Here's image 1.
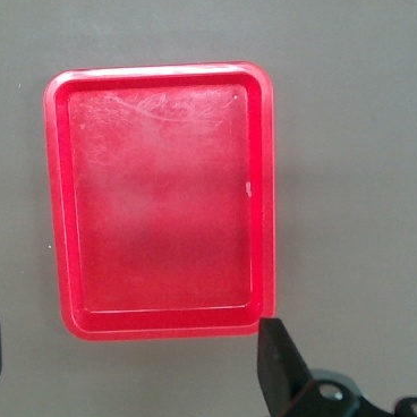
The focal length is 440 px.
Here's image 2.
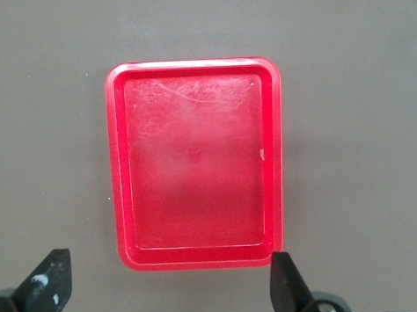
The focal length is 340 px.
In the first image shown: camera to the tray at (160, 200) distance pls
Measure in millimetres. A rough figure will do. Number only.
553
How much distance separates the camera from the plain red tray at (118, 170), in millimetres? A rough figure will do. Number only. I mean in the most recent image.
540
